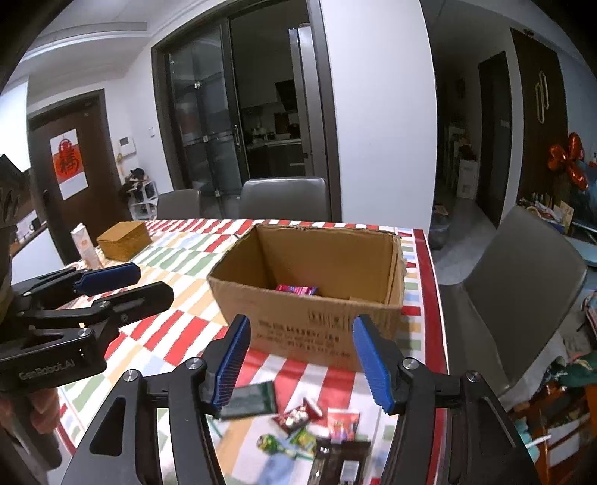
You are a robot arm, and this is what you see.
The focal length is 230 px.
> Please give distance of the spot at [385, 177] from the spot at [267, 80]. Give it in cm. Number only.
293.6
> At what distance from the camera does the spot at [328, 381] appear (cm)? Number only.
28.1
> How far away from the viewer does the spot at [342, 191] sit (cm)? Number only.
137.4
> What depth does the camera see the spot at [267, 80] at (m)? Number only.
2.778
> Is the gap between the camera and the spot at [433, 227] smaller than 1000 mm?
no
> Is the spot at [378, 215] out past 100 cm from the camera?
yes
